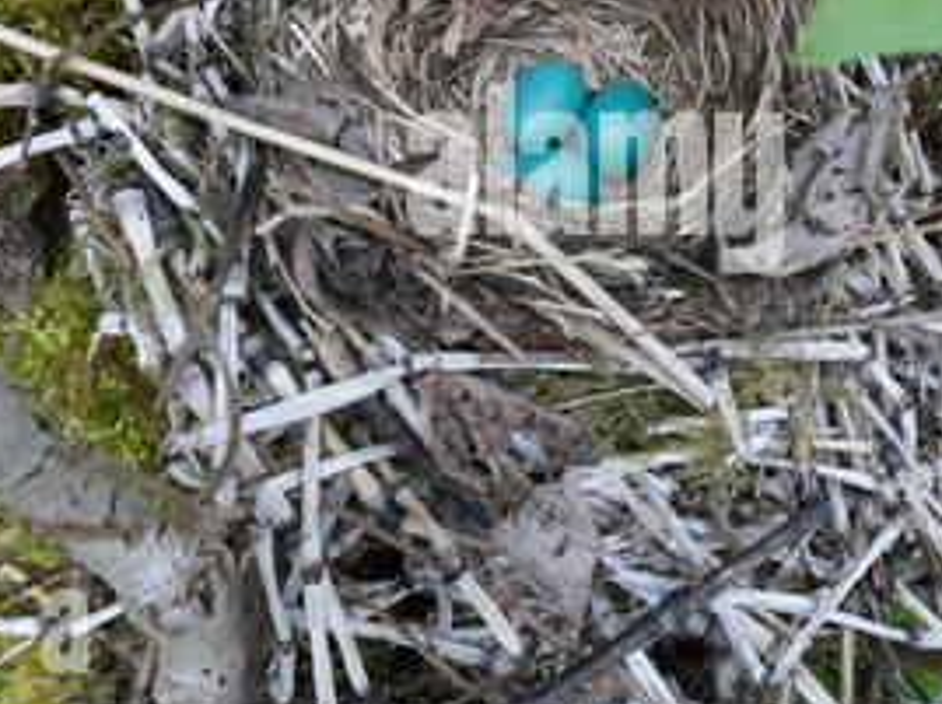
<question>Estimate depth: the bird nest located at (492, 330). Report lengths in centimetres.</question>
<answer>39.8 cm</answer>
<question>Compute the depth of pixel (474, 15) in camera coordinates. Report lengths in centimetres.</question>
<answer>52.1 cm</answer>
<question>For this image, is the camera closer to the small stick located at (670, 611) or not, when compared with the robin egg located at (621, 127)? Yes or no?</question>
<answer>Yes</answer>
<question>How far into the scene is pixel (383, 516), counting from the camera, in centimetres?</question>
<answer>39.1 cm</answer>
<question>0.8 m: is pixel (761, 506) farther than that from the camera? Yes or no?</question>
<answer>No</answer>
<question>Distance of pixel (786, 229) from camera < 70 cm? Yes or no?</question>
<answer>Yes</answer>
